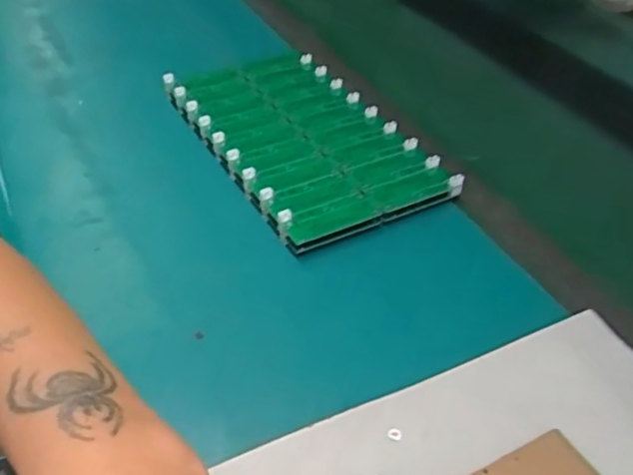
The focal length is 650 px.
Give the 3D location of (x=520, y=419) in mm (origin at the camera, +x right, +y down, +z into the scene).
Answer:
(104, 93, 329)

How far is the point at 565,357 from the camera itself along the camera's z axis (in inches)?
14.03

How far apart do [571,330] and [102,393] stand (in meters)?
0.261

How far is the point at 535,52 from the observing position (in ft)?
2.473

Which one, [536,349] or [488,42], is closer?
[536,349]

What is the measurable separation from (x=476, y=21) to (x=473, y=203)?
1.285 ft

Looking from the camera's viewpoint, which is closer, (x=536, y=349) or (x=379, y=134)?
(x=536, y=349)

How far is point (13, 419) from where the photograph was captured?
23.8 cm

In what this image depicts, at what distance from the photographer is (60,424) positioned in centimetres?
23.0

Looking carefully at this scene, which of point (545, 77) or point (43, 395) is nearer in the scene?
point (43, 395)

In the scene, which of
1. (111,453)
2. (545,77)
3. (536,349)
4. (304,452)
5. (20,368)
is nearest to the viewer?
(111,453)

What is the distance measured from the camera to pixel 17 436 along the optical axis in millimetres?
233

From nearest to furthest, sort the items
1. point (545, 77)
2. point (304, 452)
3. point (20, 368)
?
point (20, 368)
point (304, 452)
point (545, 77)

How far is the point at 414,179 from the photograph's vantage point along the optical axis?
475 millimetres

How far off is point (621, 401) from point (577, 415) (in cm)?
2.8

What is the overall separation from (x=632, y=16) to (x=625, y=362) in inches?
22.45

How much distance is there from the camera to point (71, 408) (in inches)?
9.25

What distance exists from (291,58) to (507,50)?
292mm

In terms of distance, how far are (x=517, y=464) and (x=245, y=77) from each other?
0.405 meters

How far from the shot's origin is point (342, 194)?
461 millimetres

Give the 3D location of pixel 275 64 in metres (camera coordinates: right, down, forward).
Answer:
(-0.039, -0.163, 0.607)

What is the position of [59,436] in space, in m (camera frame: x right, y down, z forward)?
(-0.090, 0.070, 0.227)

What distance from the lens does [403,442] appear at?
0.323m
